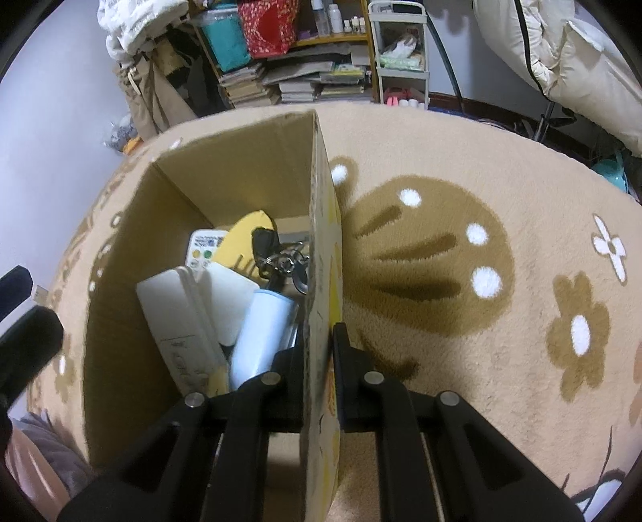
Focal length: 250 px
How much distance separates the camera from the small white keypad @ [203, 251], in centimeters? about 20.8 centimeters
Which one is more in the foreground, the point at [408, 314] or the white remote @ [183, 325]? the white remote @ [183, 325]
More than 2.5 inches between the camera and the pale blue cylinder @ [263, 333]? yes
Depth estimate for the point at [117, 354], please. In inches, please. about 4.7 inches
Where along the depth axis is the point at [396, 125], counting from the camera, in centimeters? about 28.4 centimeters
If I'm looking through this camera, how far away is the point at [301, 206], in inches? about 8.7 inches
